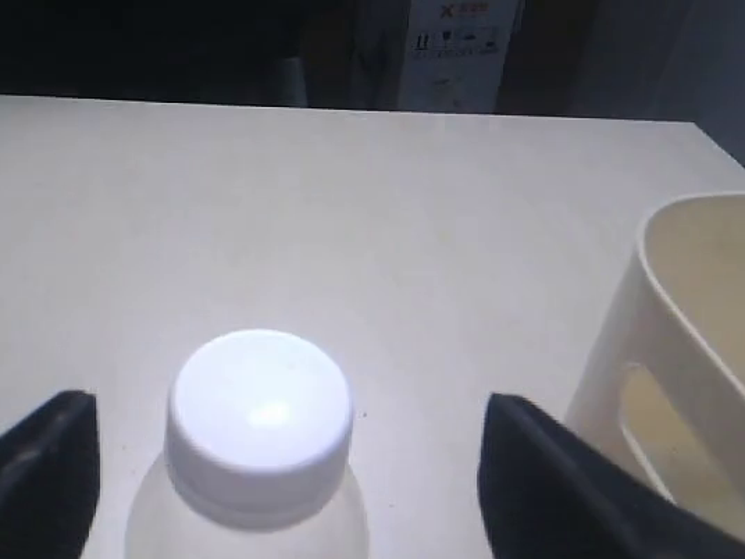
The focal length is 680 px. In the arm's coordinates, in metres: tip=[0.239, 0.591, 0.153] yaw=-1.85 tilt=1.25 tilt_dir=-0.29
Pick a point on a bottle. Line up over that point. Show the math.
Bottle: at (249, 530)
Spot straight below the gripper: (292, 464)
Gap right in the picture ≈ -0.007 m
Gap up in the picture ≈ -0.004 m
Picture right, in the arm's axes = (cos(yaw), sin(yaw)) = (cos(-1.85), sin(-1.85)) = (-0.276, -0.961)
Picture up, in the arm's axes = (-sin(yaw), cos(yaw)) = (0.961, -0.276)
Move = gap right × picture right + gap up × picture up = -0.007 × (-0.276, -0.961) + (-0.004) × (0.961, -0.276) = (-0.002, 0.008) m
Target = tip + move = (0.239, 0.591) + (-0.002, 0.008) = (0.237, 0.599) m
Distance to move = √((-0.002)² + 0.008²) = 0.008 m
Already lined up (within 0.02 m)? 0.008 < 0.02, so yes
